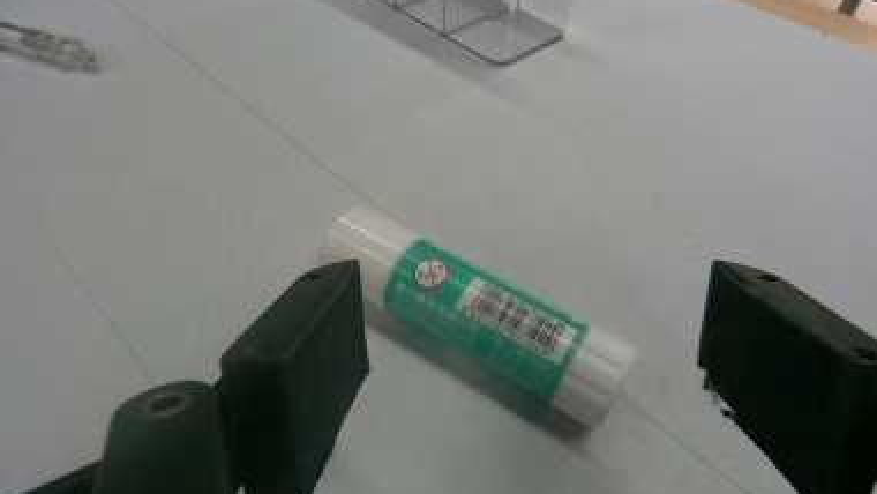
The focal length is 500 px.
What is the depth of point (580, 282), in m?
0.178
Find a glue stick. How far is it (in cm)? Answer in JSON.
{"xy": [555, 354], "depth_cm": 13.3}
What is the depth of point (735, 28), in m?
0.309
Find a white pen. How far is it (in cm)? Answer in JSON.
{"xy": [58, 49], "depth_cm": 24.8}
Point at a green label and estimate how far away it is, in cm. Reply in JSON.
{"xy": [446, 296], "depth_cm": 14.2}
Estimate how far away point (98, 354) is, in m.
0.149
